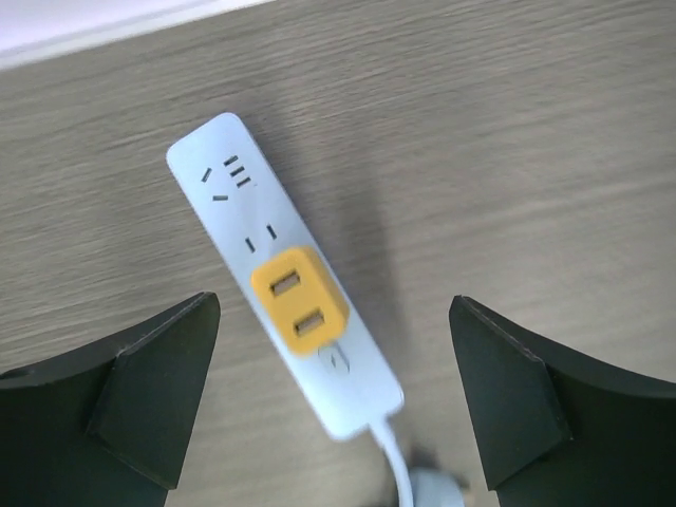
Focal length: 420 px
Question: Which way should the strip be pushed to move it toward the nearest side edge of the photo, right or left?
Answer: left

Question: To tow the strip further from the centre of the photo, which side of it should the rope be tied to, left or right?
Answer: left

